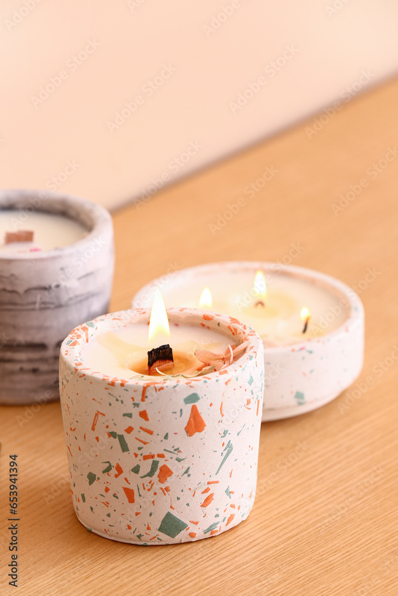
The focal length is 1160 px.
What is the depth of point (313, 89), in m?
0.882
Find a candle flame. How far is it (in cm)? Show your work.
Position in the image: (158, 320)
Edges: (158, 288), (159, 344)
Size in pixels = sqrt((159 - 158)**2 + (344 - 288)**2) = 56 px
Physical size ~ 2.4 cm
Distance = focal length * physical size / size in pixels = 1160 * 2.4 / 56 = 49.7 cm
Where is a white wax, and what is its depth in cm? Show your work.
Position in the image: (275, 307)
Edges: (164, 285), (345, 319)
Size in pixels = sqrt((345 - 164)**2 + (319 - 285)**2) = 184 px
Physical size ~ 9.2 cm
Distance = focal length * physical size / size in pixels = 1160 * 9.2 / 184 = 58.0 cm
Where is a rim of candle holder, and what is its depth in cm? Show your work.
Position in the image: (275, 270)
Edges: (142, 286), (363, 306)
Size in pixels = sqrt((363 - 142)**2 + (306 - 286)**2) = 222 px
Physical size ~ 11.2 cm
Distance = focal length * physical size / size in pixels = 1160 * 11.2 / 222 = 58.5 cm
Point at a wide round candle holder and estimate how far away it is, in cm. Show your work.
Position in the image: (162, 439)
Edges: (144, 543), (185, 309)
Size in pixels = sqrt((185 - 144)**2 + (543 - 309)**2) = 238 px
Physical size ~ 9.4 cm
Distance = focal length * physical size / size in pixels = 1160 * 9.4 / 238 = 45.8 cm
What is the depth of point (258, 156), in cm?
83.6
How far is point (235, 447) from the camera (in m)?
0.464
